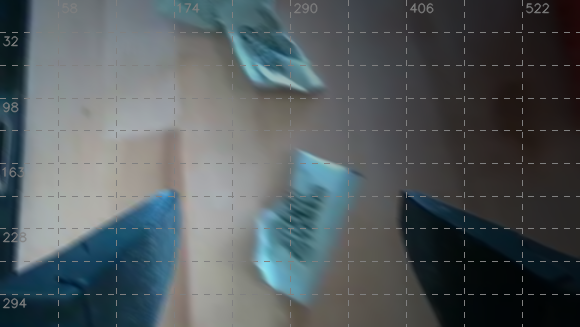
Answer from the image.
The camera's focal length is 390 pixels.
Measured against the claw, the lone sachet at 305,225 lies right.
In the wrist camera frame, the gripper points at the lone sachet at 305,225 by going down.
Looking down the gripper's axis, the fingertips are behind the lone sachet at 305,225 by 4.6 cm.
